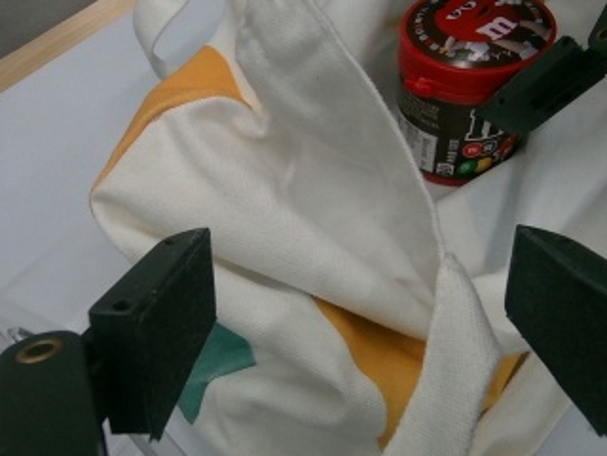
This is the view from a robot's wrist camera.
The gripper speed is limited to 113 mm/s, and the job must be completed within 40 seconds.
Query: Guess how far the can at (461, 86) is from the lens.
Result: 16.3 centimeters.
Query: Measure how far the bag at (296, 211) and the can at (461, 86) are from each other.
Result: Best guess: 8.5 centimeters.
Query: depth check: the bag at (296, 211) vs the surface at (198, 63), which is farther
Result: The surface at (198, 63) is further away.
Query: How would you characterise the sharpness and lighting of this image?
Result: The image is somewhat soft and grainy, with fairly dim, muted lighting.
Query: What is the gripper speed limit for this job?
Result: The gripper speed limit is 113 mm/s.
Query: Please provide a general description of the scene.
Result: A crumpled off-white fabric item with orange and green patterned areas fills most of the view, resting on a pale surface. A red and dark brown M&M's container stands near the upper right. Dark gripper parts extend into the view from the left and right sides.
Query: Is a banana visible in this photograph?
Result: No, there is no banana visible in the photograph.
